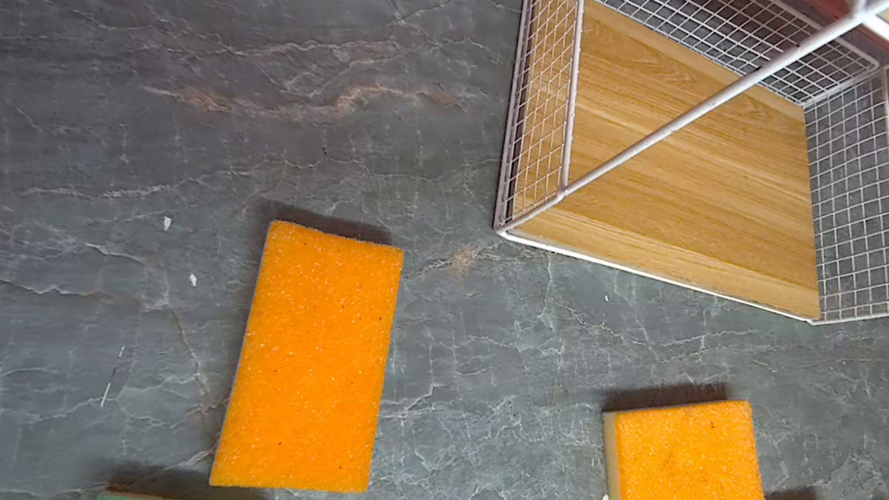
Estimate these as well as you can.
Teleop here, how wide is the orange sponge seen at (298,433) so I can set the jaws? Something like 6.9 cm.
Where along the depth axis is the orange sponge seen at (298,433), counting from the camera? Its depth is about 26.4 cm.
